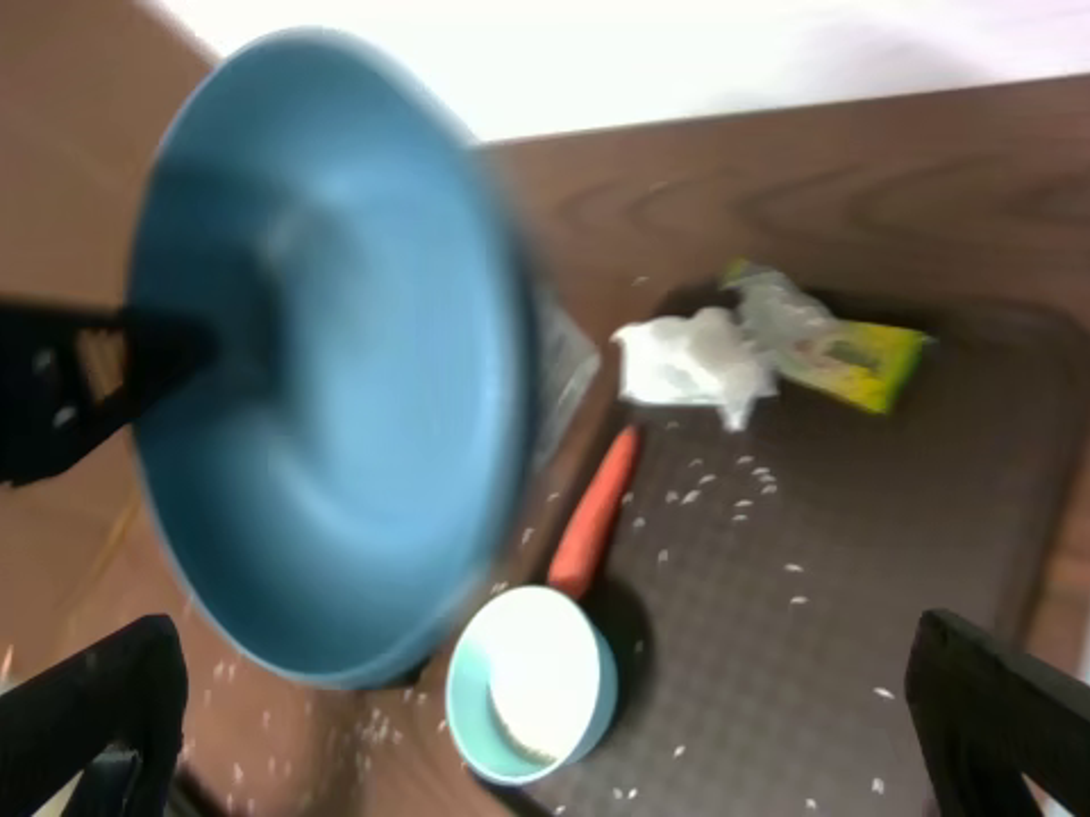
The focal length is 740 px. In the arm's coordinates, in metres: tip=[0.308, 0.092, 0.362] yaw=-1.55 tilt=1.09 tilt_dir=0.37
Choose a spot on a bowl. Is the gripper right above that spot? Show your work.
Bowl: at (530, 670)
Spot straight below the gripper: (974, 811)
Offset right in the picture ~ -0.252 m
Offset up in the picture ~ 0.093 m
Picture right, in the arm's axes = (cos(yaw), sin(yaw)) = (cos(-1.55), sin(-1.55)) = (0.021, -1.000)
Picture up, in the arm's axes = (-sin(yaw), cos(yaw)) = (1.000, 0.021)
Move = offset right * picture right + offset up * picture up = -0.252 * (0.021, -1.000) + 0.093 * (1.000, 0.021) = (0.088, 0.254) m
Target = tip + move = (0.308, 0.092) + (0.088, 0.254) = (0.396, 0.346) m
Distance to move = sqrt(0.088**2 + 0.254**2) = 0.269 m
Lined up (within 0.02 m)? 0.269 >= 0.02, so no
